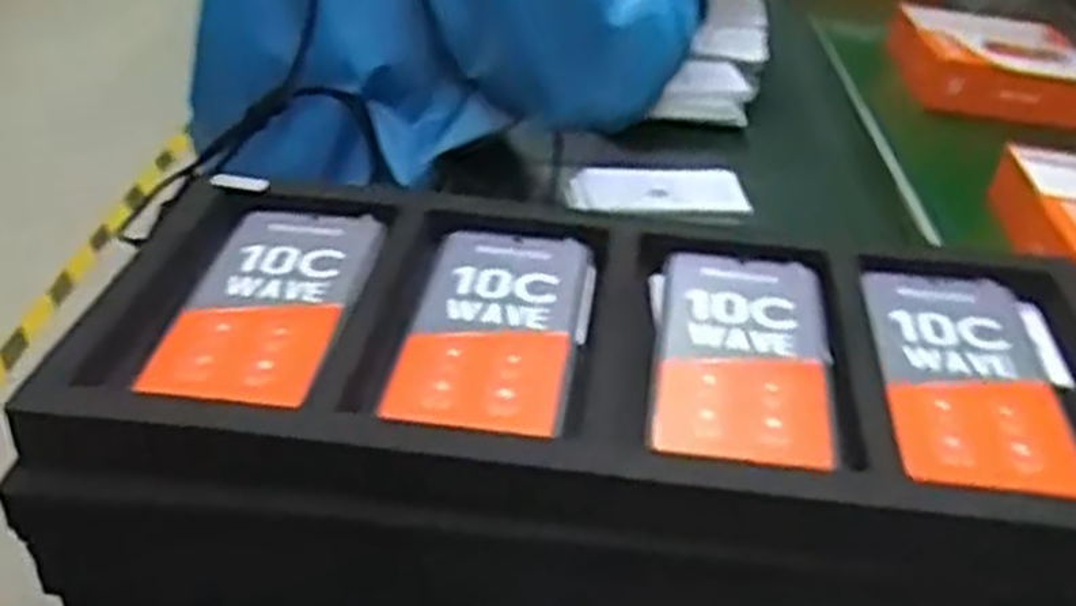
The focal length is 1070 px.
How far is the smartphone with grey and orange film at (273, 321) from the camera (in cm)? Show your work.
Edge pixels: (132, 387), (381, 224)
Physical span across the view ≈ 14.7 cm
Apparent span = sqrt((381 - 132)^2 + (387 - 224)^2) = 298 px
Distance from the camera = focal length * physical span / apparent span = 1070 * 14.7 / 298 = 52.8 cm
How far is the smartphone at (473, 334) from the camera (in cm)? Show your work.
Edge pixels: (499, 234), (476, 430)
Physical span across the view ≈ 9.5 cm
Apparent span = sqrt((499 - 476)^2 + (430 - 234)^2) = 197 px
Distance from the camera = focal length * physical span / apparent span = 1070 * 9.5 / 197 = 51.6 cm
